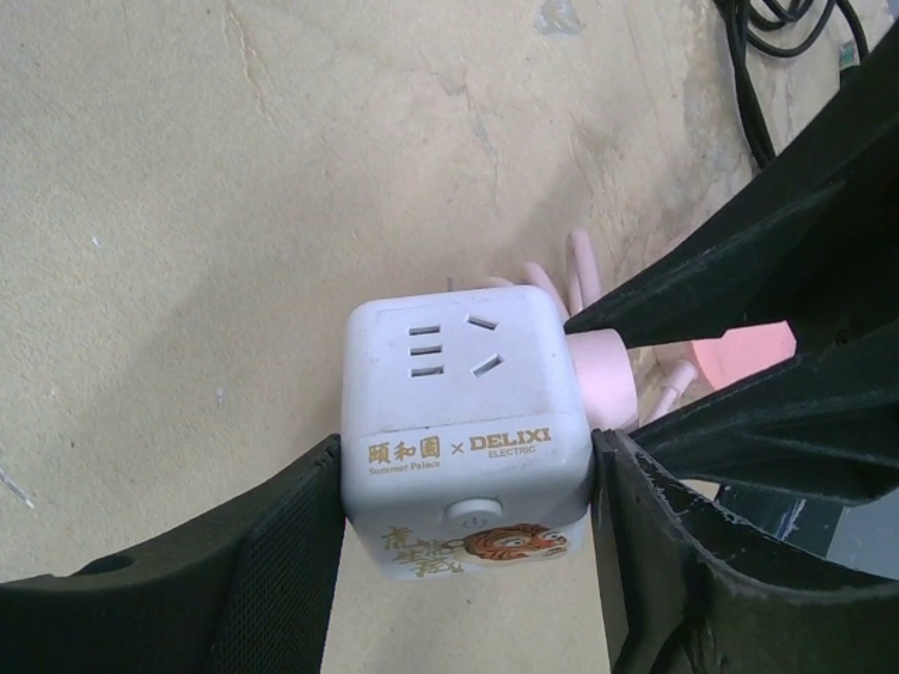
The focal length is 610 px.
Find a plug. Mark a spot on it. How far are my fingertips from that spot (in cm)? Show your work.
Where the fingertips would meet: at (481, 441), depth ≈ 14.8 cm
Plug: at (465, 414), depth ≈ 13.4 cm
Ahead = object depth − fingertip depth = 13.4 − 14.8 = -1.4 cm
Right of the fingertips ≈ -0.3 cm
Down from the fingertips ≈ -0.8 cm
Total distance = √(ahead² + right² + down²) = √((-1.4)² + (-0.3)² + (-0.8)²) = 1.6 cm
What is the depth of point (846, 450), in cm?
14.9
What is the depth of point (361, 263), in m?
0.227
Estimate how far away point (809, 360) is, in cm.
13.4
